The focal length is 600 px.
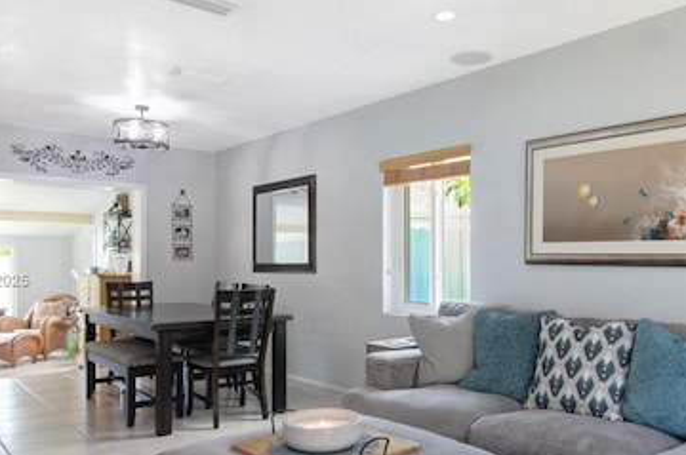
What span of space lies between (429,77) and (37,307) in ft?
21.6

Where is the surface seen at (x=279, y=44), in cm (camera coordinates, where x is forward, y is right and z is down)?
(374, -37, -108)

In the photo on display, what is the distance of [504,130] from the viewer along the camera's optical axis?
12.6ft

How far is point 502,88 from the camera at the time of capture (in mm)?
3855

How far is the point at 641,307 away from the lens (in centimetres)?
304

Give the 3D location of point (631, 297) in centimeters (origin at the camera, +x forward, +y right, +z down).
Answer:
(309, 156, 38)

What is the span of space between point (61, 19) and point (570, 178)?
2926 mm

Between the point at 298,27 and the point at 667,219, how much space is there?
2.23 meters

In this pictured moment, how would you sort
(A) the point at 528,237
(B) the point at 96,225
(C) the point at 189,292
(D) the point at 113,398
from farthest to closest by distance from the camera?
(B) the point at 96,225
(C) the point at 189,292
(D) the point at 113,398
(A) the point at 528,237

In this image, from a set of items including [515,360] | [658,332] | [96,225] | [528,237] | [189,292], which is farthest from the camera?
[96,225]

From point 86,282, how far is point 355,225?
4212mm

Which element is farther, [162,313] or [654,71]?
[162,313]

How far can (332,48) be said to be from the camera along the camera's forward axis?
3.76 metres

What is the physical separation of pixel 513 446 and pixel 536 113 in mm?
2089

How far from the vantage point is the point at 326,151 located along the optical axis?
544 cm

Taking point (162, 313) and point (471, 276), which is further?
point (162, 313)

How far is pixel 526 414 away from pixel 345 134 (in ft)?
10.4

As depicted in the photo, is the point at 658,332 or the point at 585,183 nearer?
the point at 658,332

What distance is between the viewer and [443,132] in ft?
14.0

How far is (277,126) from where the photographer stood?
5883 millimetres

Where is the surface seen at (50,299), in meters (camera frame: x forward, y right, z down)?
(8.47, -3.95, 1.02)

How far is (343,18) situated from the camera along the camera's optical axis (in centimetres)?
330

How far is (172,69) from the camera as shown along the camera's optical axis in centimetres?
425
